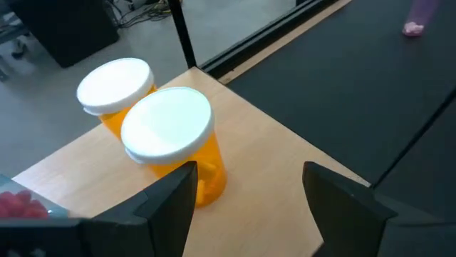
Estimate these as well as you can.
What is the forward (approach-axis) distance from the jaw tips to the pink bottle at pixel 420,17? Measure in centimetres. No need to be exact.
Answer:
~22 cm
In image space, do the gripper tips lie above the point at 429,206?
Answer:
yes
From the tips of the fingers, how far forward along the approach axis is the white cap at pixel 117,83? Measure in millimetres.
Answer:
~40 mm
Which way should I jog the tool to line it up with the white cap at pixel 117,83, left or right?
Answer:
left
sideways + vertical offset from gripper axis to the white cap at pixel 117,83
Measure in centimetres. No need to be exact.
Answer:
8 cm left; 4 cm up
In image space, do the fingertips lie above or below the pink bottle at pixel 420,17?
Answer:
below
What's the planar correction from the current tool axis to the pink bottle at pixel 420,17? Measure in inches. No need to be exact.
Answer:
9 in right; 4 in up
